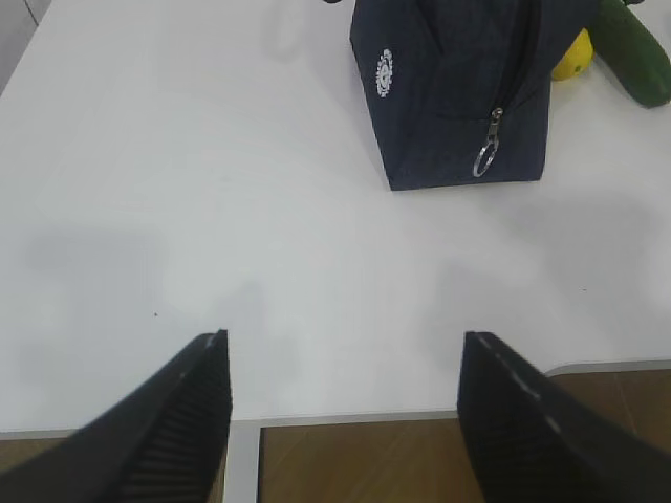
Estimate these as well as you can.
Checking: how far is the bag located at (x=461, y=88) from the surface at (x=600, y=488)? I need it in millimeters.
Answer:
Straight line: 308 mm.
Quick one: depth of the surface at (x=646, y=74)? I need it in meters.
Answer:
The surface at (x=646, y=74) sits about 0.454 m away.
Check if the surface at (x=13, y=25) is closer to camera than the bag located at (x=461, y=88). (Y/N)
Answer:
N.
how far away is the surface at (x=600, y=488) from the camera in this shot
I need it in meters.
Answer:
0.062 m, roughly.
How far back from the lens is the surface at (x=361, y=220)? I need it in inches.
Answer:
Around 16.2 in.
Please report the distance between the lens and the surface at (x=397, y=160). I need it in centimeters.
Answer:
It's roughly 40.0 cm from the lens.
